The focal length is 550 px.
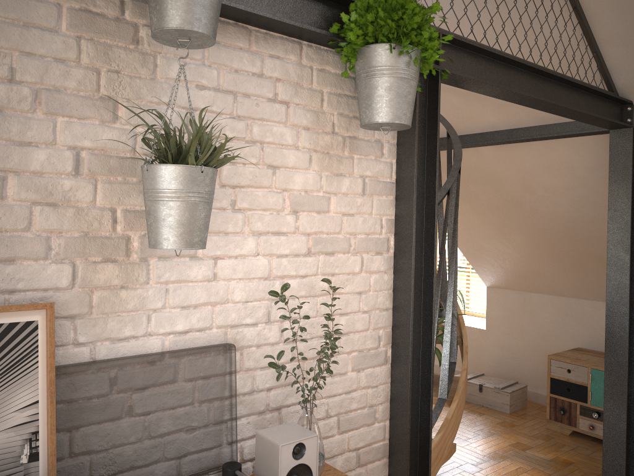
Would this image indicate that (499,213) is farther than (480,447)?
Yes

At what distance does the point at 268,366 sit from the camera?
1.76 metres

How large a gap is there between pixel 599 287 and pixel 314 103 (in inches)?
159

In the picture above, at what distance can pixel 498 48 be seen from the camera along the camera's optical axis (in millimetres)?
3450

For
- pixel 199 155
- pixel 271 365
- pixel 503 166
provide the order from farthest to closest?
pixel 503 166 → pixel 271 365 → pixel 199 155

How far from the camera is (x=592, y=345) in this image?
506 cm

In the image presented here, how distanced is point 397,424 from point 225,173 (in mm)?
1167

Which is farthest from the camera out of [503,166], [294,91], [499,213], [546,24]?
[499,213]

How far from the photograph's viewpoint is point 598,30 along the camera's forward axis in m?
3.00

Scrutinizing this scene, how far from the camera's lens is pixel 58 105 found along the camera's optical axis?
53.6 inches

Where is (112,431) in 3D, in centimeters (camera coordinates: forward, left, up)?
(143, 53, -56)

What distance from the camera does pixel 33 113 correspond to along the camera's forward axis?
1330mm

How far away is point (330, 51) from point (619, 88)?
217 cm

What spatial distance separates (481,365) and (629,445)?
2668mm

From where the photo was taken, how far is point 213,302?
1.64 m

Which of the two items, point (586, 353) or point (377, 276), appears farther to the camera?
point (586, 353)

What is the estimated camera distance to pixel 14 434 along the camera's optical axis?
1.23 meters

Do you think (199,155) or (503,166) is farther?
(503,166)

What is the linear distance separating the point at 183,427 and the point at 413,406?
38.2 inches

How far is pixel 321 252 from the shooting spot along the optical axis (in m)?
1.89

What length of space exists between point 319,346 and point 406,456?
57 cm

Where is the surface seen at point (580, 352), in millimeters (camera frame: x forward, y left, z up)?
(4893, -2350, -1232)

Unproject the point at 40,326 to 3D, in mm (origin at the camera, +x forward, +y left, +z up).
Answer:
(1301, 656, -266)
